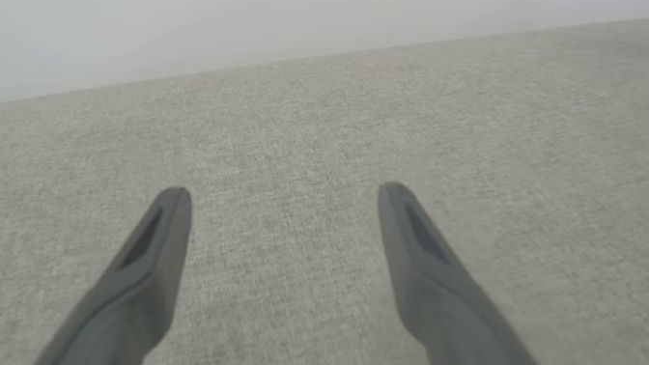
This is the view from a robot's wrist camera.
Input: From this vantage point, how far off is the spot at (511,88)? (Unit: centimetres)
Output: 26.4 cm
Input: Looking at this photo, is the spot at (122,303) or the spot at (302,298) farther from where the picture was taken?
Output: the spot at (302,298)
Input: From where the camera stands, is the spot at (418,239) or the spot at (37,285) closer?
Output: the spot at (418,239)
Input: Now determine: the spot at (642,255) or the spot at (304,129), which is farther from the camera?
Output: the spot at (304,129)
